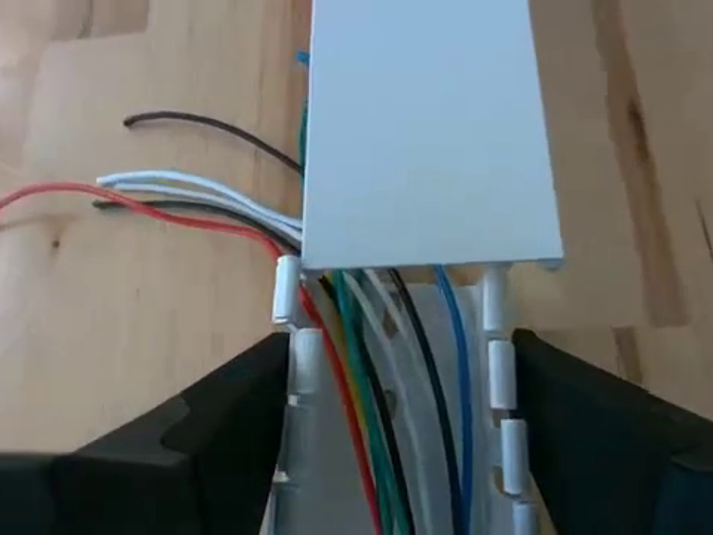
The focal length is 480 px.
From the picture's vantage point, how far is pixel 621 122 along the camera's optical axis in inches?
5.99

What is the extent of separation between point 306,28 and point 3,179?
126 mm

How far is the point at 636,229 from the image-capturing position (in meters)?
0.14

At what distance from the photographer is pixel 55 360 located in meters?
0.15

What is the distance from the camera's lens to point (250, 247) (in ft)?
0.51

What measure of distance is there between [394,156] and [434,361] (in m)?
0.05

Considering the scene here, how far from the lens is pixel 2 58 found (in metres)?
0.19

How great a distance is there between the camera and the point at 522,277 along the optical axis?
141 mm

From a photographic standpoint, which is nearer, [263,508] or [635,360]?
[263,508]

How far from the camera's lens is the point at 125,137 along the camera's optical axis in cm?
17.4

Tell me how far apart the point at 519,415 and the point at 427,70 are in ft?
0.24

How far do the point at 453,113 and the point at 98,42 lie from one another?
164mm

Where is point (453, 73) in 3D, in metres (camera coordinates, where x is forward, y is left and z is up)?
(0.103, -0.021, 0.041)

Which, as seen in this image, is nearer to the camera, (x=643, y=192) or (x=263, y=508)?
(x=263, y=508)

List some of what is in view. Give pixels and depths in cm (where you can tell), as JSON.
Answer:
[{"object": "channel", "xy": [294, 357], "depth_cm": 9.9}, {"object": "cables", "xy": [378, 391]}]

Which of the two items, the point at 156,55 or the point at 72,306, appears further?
the point at 156,55

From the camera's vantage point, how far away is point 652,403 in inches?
2.81

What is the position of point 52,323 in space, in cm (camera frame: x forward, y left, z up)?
(15.4, 9.9, -1.8)
